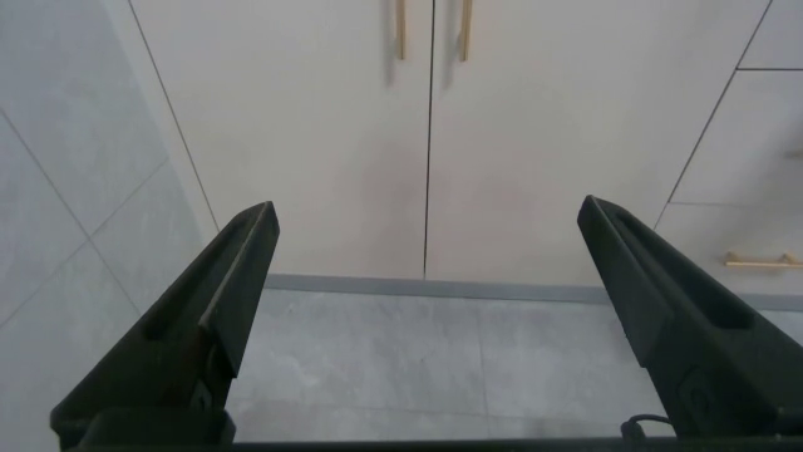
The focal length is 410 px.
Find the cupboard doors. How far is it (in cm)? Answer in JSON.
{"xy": [301, 138], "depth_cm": 66.3}
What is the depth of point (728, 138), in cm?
62.7
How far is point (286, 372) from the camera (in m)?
0.859
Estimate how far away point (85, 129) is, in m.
0.514
